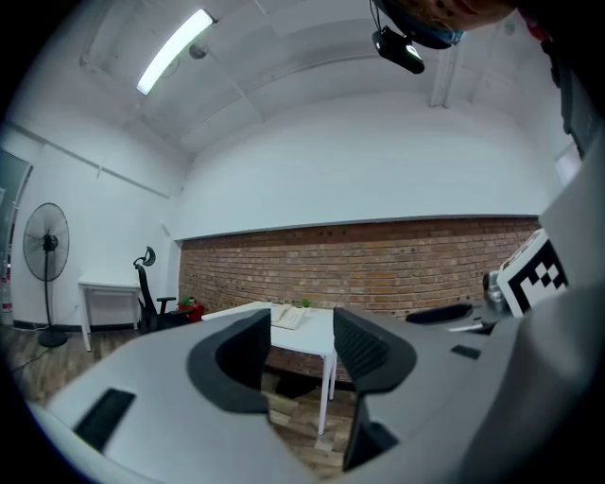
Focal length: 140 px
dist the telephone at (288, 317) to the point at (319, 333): 21 cm
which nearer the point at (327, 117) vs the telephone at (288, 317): The telephone at (288, 317)
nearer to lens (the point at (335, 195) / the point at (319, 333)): The point at (319, 333)
